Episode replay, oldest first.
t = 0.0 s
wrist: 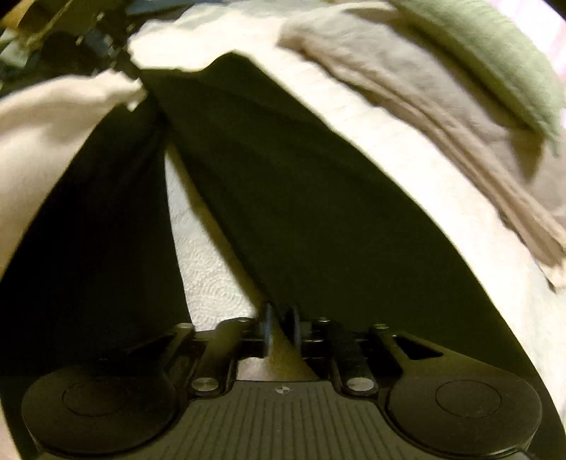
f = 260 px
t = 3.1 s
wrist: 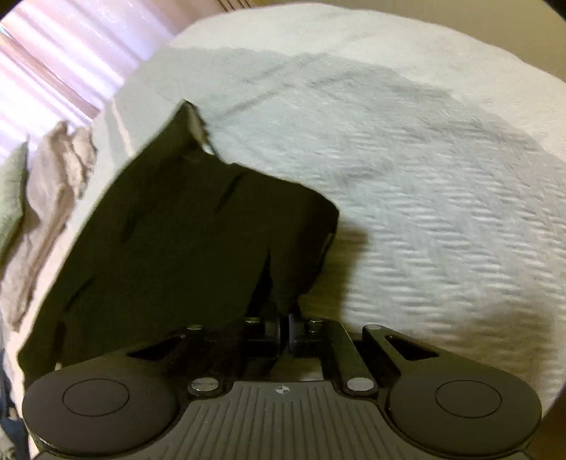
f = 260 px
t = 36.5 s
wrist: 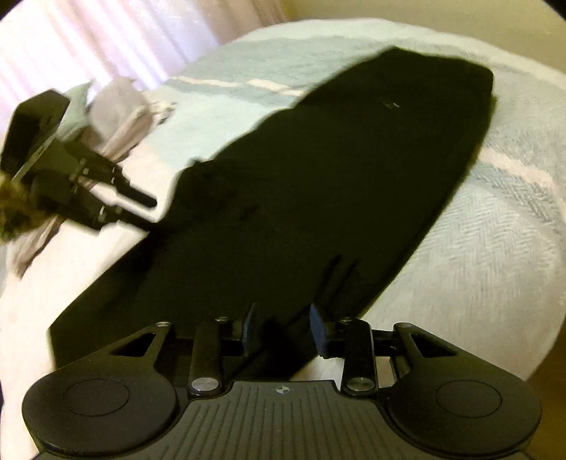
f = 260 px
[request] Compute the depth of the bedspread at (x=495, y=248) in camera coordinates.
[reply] Maybe 17.6 centimeters.
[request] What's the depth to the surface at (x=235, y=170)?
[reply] Around 31.6 centimeters.
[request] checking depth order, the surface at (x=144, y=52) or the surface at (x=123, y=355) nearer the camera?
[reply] The surface at (x=123, y=355) sits closer.
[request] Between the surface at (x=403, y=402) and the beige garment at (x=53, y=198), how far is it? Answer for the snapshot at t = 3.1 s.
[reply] Just about 91.2 centimeters.
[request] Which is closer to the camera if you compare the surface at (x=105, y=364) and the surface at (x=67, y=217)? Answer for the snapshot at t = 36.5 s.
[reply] I'd say the surface at (x=105, y=364).
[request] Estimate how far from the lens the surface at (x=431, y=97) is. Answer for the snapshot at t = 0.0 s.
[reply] Roughly 30.9 centimeters from the viewpoint.
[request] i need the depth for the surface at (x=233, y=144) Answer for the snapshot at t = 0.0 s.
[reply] 22.1 centimeters from the camera.
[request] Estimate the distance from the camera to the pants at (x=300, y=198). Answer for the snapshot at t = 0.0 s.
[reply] Maybe 20.5 centimeters.
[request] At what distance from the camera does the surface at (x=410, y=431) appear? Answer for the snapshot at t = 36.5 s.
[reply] I'd say 3.7 centimeters.
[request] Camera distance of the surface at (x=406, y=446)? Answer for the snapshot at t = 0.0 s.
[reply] Around 3.6 centimeters.
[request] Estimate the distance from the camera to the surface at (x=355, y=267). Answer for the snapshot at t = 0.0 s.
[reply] The depth is 18.8 centimeters.
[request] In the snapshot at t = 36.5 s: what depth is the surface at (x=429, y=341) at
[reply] Around 7.5 centimeters.
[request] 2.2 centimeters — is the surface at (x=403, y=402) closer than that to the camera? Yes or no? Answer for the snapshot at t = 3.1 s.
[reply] No
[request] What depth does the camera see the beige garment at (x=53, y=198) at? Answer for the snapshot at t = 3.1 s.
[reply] I'd say 58.1 centimeters.
